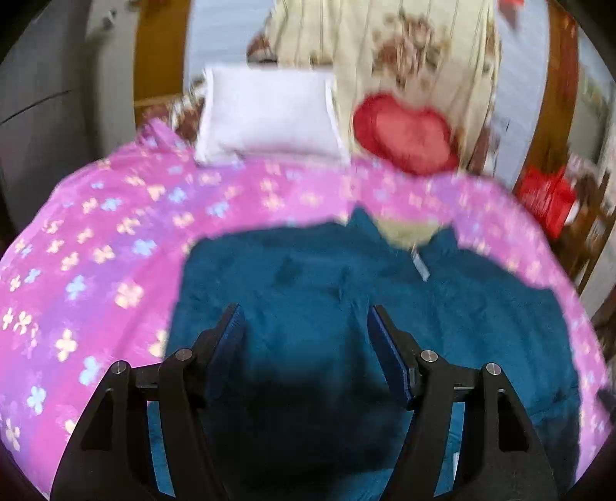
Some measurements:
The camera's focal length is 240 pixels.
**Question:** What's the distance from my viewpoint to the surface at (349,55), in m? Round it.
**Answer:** Approximately 0.61 m

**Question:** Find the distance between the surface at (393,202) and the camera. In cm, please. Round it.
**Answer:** Approximately 48 cm

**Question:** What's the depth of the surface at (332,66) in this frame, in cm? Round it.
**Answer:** Approximately 64 cm

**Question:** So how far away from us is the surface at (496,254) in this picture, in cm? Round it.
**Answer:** Approximately 39 cm

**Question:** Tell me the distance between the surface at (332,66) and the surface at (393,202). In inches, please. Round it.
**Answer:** Approximately 22 in

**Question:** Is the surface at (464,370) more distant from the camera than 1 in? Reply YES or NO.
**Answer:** YES

